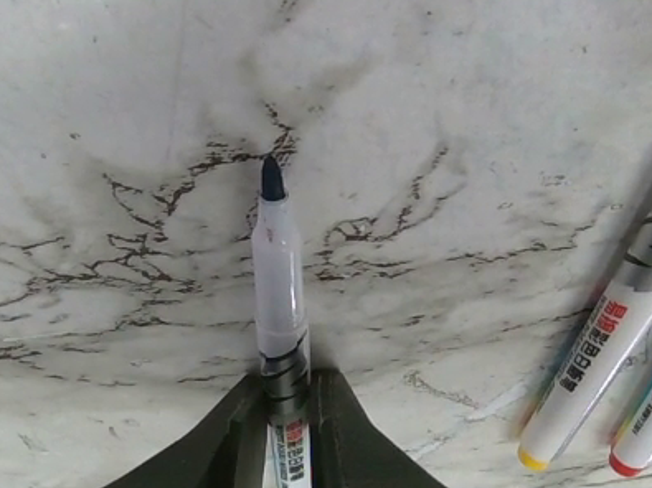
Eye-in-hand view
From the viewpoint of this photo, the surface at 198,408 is 15.2cm away.
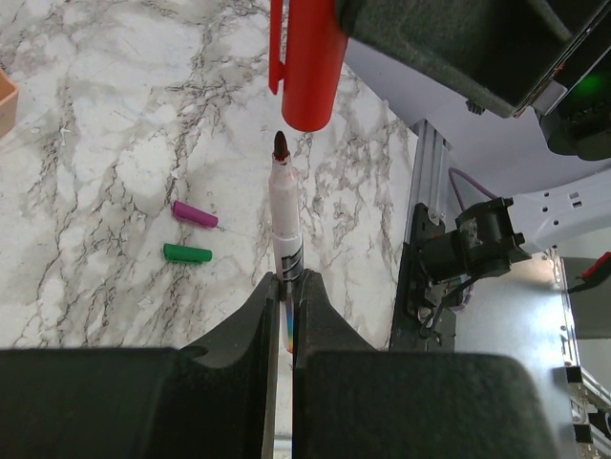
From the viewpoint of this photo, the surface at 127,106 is 33.9cm away.
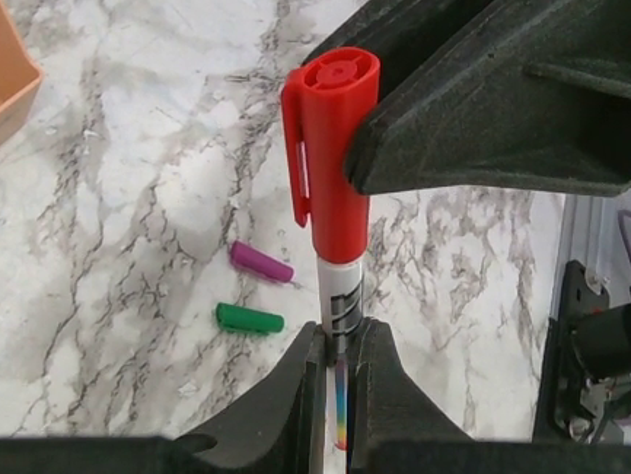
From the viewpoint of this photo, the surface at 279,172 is 40.3cm away.
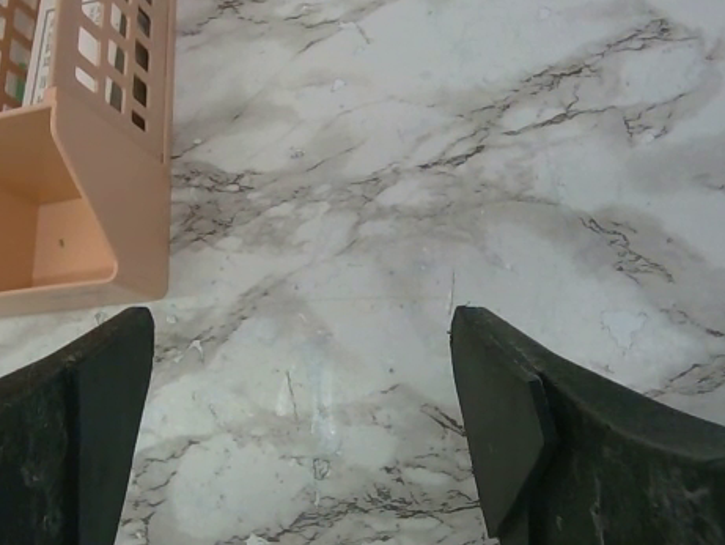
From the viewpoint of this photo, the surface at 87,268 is 31.5cm away.
